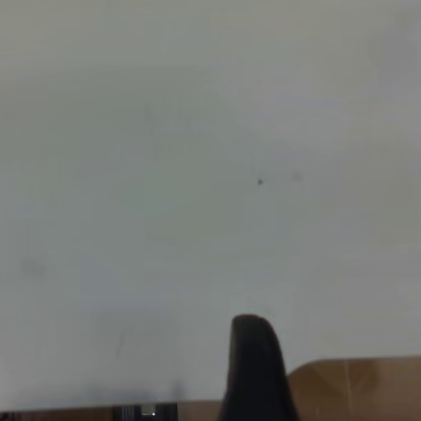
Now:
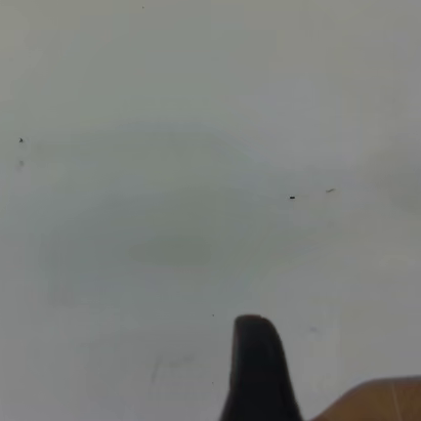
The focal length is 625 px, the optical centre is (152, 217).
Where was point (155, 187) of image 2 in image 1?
[126, 166]
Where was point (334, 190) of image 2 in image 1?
[299, 178]
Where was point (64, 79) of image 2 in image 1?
[36, 41]
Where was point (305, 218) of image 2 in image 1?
[269, 205]
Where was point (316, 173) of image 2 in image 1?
[283, 160]
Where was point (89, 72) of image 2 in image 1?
[63, 35]
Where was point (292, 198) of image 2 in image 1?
[260, 182]
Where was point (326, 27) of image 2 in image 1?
[307, 1]
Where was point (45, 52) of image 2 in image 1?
[17, 9]
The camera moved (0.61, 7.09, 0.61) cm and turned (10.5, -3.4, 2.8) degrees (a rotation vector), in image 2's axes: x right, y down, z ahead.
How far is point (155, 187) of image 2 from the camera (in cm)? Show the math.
In image 1: (126, 166)
Lens distortion: small
Without the rotation = (126, 166) rotated by (-10.5, 3.4, -2.8) degrees = (164, 281)
Shift in y = 281 - 187 = 94 px
Pixels from centre = 281 - 217 = 64 px
Depth = (focal length * move down - pixels from centre * move ahead) / shift = (625 * 7.09 - 64 * 0.61) / 94 = (4431.25 - 39.04) / 94 = 4392.21 / 94 = 46.7 cm
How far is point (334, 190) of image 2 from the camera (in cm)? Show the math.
In image 1: (299, 178)
Lens distortion: small
Without the rotation = (299, 178) rotated by (-10.5, 3.4, -2.8) degrees = (340, 285)
Shift in y = 285 - 190 = 95 px
Pixels from centre = 285 - 217 = 68 px
Depth = (focal length * move down - pixels from centre * move ahead) / shift = (625 * 7.09 - 68 * 0.61) / 95 = (4431.25 - 41.48) / 95 = 4389.77 / 95 = 46.2 cm
